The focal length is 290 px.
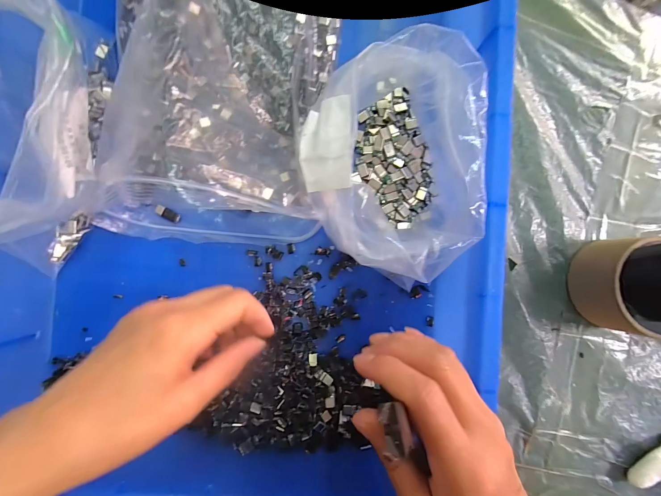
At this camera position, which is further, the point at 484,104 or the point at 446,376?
the point at 484,104

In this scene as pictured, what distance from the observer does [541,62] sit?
0.935ft

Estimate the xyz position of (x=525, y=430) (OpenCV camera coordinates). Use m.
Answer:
(0.175, 0.164, 0.266)

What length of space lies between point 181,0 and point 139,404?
28.0 cm

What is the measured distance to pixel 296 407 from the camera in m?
0.238

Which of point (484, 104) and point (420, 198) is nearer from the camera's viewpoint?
point (484, 104)

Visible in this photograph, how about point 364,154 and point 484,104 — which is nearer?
point 484,104

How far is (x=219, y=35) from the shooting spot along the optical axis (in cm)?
23.8

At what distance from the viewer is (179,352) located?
0.492 feet

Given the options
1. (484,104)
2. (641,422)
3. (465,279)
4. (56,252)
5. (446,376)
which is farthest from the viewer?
(641,422)

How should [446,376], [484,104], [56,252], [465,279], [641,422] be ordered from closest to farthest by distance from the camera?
[446,376] → [484,104] → [465,279] → [56,252] → [641,422]

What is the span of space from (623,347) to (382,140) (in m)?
0.294

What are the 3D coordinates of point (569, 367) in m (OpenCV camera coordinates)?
(0.219, 0.109, 0.269)

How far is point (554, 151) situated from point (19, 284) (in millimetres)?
471

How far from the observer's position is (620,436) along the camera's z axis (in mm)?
268

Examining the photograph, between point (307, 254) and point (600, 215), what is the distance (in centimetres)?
27.8

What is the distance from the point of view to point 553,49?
0.939 feet

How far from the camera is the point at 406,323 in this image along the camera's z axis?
26.3 centimetres

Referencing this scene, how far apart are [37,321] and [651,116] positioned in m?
0.592

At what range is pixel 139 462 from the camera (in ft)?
0.670

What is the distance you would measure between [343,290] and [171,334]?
144mm

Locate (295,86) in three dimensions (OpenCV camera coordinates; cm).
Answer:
(-3.0, -13.7, 24.9)

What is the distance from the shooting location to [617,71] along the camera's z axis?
291mm
